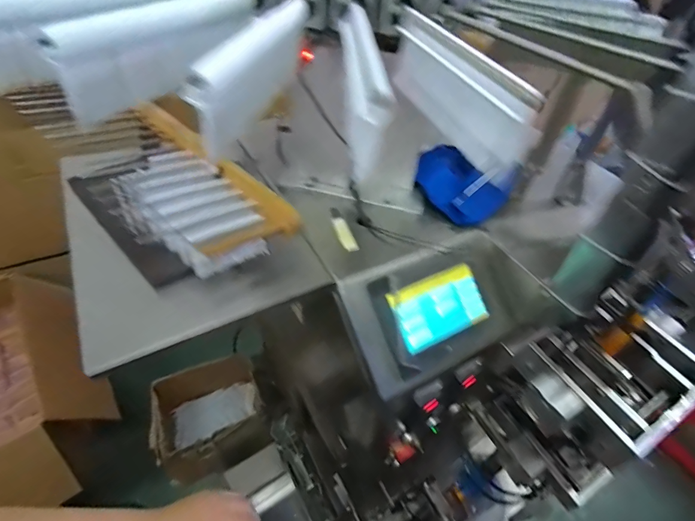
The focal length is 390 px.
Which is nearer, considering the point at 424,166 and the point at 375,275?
the point at 375,275

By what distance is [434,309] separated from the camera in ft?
1.90

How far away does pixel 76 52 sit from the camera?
0.28m

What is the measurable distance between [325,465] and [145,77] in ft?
3.94

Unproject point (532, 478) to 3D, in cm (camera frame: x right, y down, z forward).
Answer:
(38.1, 44.4, 79.6)

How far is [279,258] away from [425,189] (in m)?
0.28

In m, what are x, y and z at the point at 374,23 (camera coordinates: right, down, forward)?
(0.030, -0.252, 0.404)

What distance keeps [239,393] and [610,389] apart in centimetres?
121.8

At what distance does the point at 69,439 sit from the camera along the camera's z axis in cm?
135.0

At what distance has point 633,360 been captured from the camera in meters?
0.78

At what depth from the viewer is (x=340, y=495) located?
114.5cm

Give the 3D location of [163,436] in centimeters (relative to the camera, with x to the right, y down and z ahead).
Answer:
(-55.0, 53.1, 124.5)

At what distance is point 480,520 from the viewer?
3.756 feet

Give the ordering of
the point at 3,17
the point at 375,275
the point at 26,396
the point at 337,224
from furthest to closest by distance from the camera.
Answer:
the point at 26,396, the point at 337,224, the point at 375,275, the point at 3,17

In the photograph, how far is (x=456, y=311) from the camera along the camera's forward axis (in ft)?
1.96

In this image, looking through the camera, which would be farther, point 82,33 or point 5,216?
point 5,216

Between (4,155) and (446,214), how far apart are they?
1313 millimetres

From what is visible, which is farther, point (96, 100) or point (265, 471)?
point (265, 471)

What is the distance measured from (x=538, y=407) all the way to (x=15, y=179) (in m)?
1.57

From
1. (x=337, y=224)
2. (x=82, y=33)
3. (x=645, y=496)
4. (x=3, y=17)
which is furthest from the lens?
(x=645, y=496)

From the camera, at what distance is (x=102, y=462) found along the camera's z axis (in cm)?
135.1

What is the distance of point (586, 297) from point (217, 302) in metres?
0.50

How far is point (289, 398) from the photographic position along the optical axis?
1.45 meters
